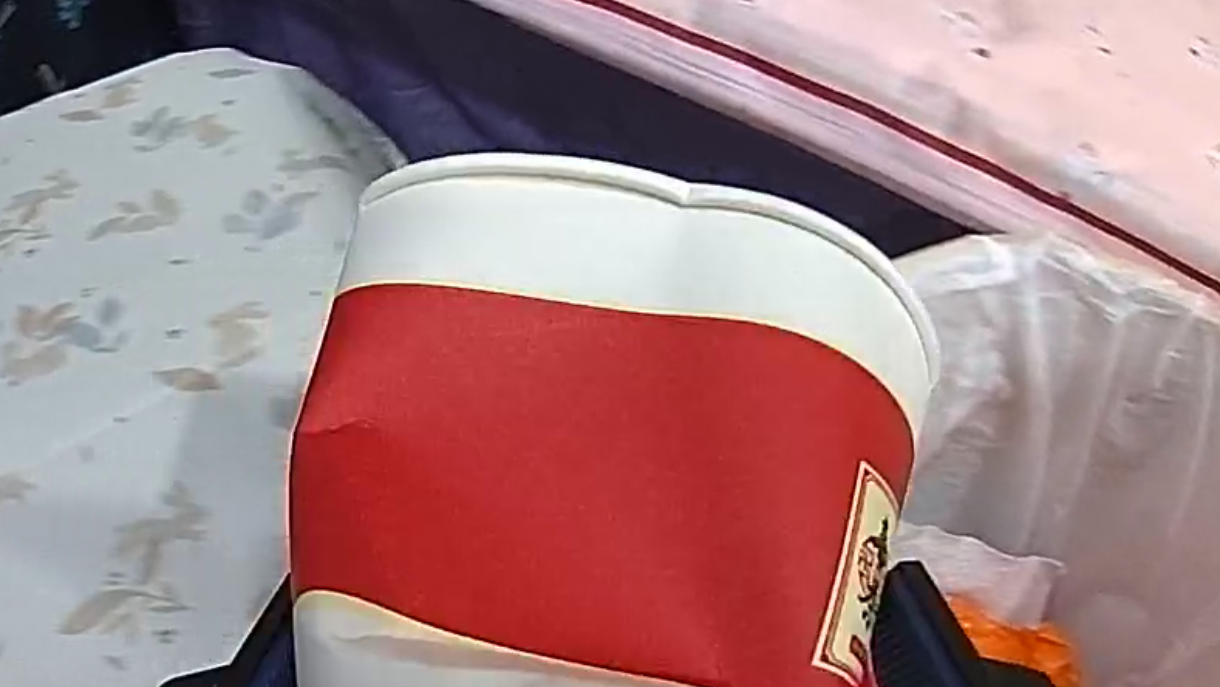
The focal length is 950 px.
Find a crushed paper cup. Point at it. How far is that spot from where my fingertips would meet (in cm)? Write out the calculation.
Where the fingertips would meet: pixel (595, 575), depth ≈ 13.1 cm
Crushed paper cup: pixel (606, 435), depth ≈ 10.8 cm
Ahead = object depth - fingertip depth = 10.8 - 13.1 = -2.3 cm
Right of the fingertips ≈ 0.1 cm
Down from the fingertips ≈ -2.3 cm
Total distance = sqrt(ahead^2 + right^2 + down^2) = sqrt((-2.3)^2 + 0.1^2 + (-2.3)^2) = 3.3 cm
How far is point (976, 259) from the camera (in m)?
0.30
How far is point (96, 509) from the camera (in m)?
0.23
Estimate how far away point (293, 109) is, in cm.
35.0
